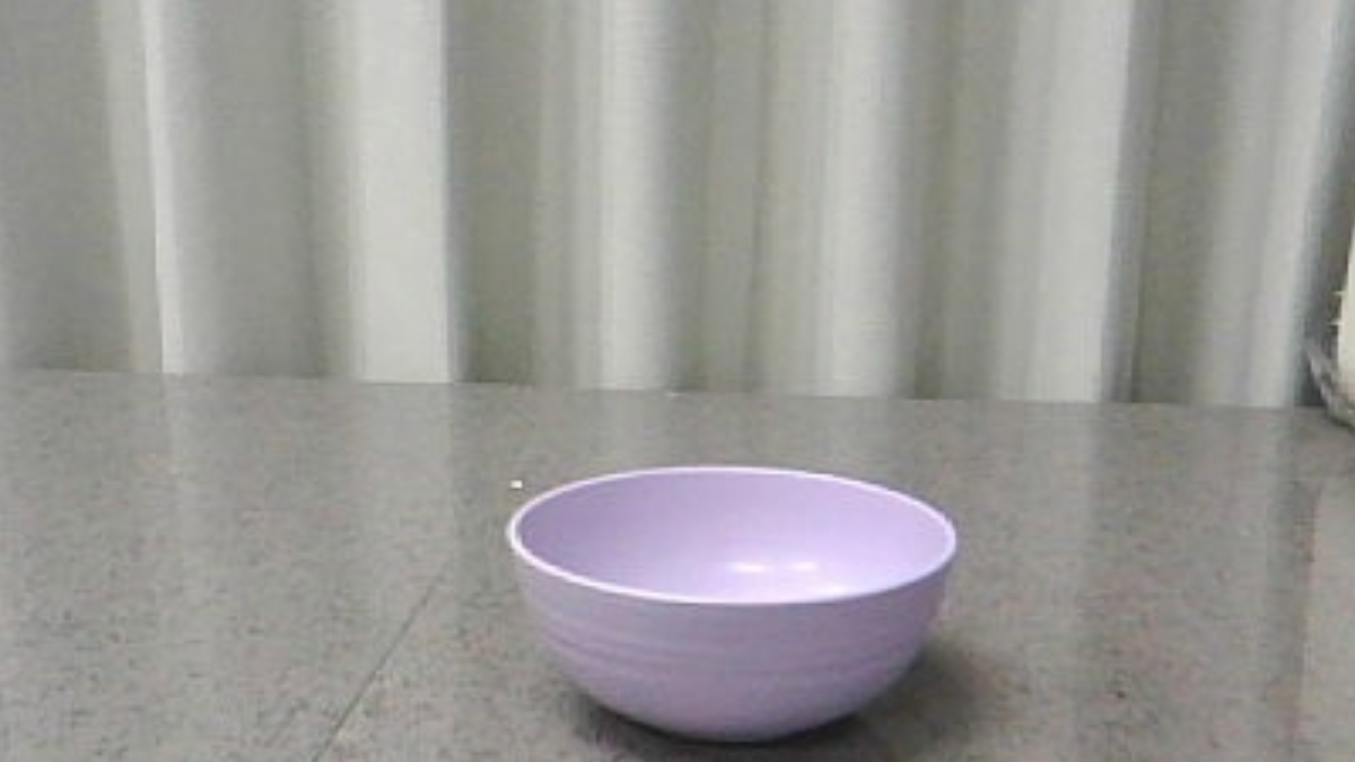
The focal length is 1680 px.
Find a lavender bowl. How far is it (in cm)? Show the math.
Pixel: (726, 604)
Opposite edges: (526, 604), (936, 604)
Apparent size = 936 - 526 = 410 px
Physical size ≈ 11.3 cm
Depth = focal length * physical size / apparent size = 1680 * 11.3 / 410 = 46.3 cm
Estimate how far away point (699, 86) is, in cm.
90.6
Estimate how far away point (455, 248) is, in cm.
92.6
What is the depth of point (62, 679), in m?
0.53
